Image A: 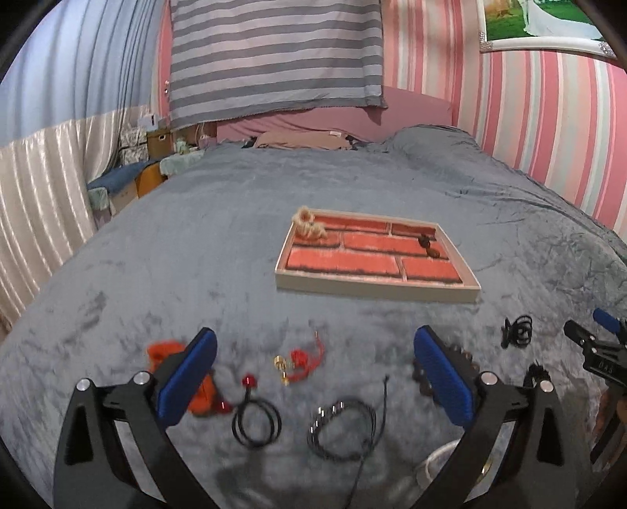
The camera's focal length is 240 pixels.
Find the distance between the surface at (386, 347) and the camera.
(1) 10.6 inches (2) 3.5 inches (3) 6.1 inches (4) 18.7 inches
1
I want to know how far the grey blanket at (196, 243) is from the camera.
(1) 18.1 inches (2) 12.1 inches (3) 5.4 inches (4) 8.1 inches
1
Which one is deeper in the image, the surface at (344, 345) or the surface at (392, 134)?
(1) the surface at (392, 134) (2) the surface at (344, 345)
1
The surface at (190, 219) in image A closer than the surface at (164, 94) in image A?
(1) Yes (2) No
1
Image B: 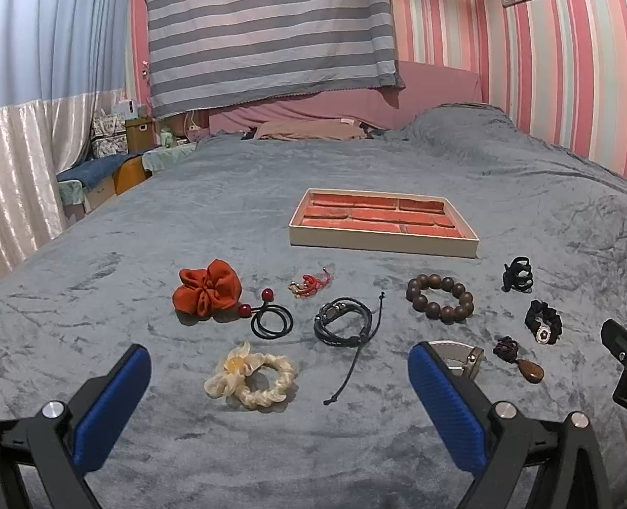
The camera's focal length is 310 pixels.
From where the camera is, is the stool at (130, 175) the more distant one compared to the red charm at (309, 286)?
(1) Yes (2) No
1
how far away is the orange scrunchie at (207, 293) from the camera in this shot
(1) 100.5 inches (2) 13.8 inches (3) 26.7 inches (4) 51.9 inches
2
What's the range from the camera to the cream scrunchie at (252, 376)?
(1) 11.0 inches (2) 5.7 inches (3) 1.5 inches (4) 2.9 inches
1
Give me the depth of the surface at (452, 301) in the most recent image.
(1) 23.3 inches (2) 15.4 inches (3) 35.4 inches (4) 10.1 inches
2
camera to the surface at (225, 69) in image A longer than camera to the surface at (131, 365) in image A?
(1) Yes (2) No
1
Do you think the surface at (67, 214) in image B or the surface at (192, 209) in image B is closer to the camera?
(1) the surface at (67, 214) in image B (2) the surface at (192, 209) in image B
2
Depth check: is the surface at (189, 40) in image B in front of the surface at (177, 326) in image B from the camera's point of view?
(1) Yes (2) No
2
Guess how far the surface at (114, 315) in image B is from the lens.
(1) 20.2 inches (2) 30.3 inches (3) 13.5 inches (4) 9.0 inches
3
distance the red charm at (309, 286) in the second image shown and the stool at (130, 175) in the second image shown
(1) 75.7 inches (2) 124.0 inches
1
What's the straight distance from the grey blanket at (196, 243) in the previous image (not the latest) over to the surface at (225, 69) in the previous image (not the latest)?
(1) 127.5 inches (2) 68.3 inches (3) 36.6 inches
2
